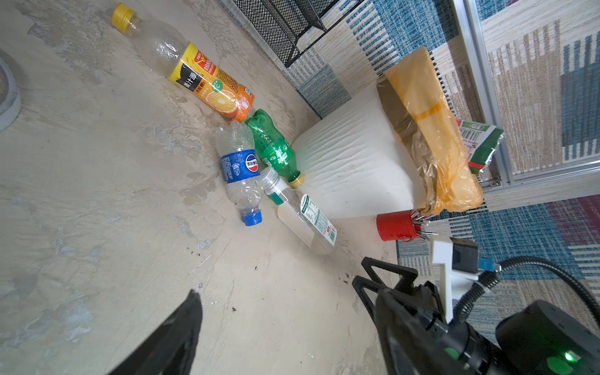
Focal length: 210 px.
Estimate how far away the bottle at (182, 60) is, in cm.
29.7
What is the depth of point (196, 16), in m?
0.411
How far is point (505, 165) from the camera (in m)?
0.658
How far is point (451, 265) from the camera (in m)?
0.249
